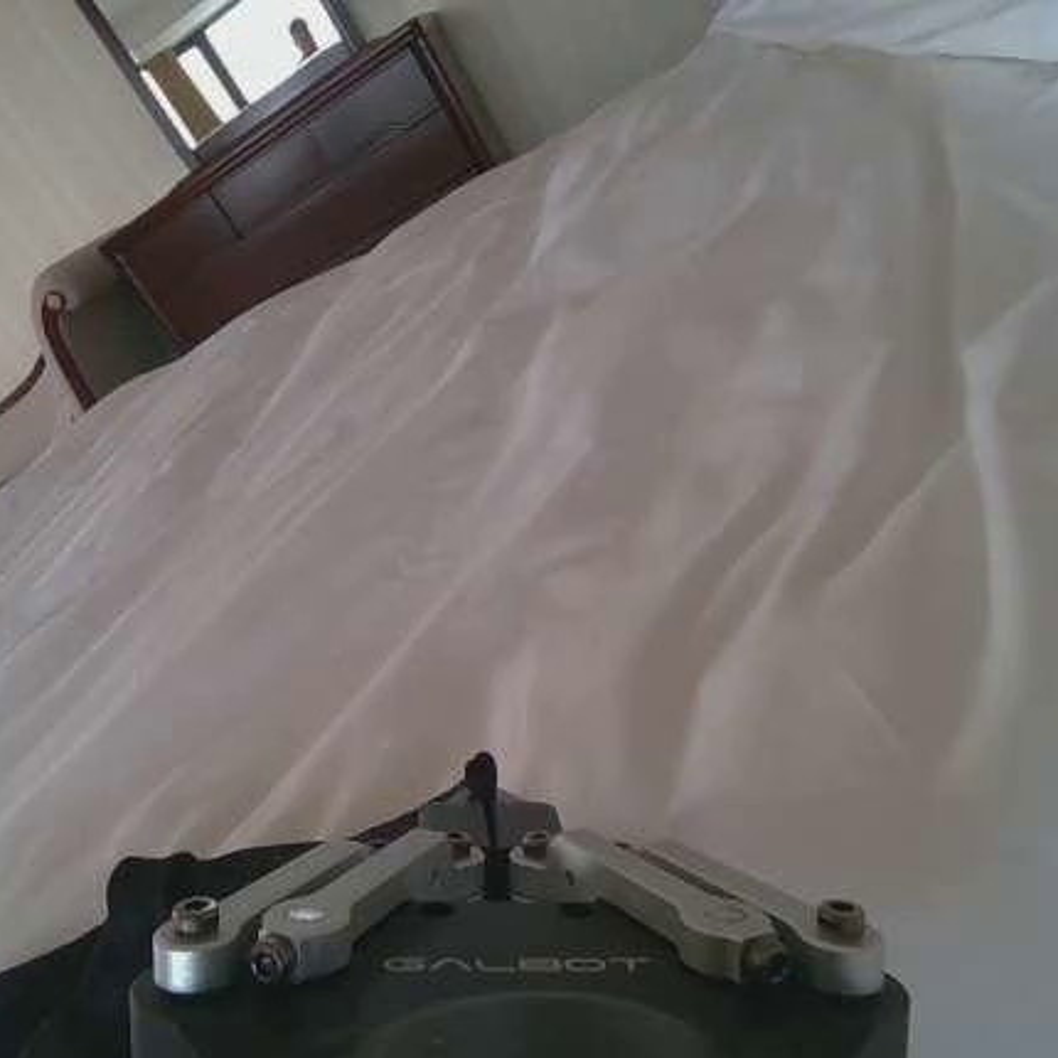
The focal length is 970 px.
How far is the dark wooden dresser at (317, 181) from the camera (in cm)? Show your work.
Actual size ≈ 115.9 cm
Opposite edges: (143, 300), (464, 82)
Size in the image = √((464 − 143)² + (300 − 82)²) = 388 px
Depth = focal length × actual size / size in the image = 970 × 115.9 / 388 = 289.8 cm
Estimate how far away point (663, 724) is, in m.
0.252
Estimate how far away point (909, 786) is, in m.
0.191
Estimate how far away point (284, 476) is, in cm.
63.2
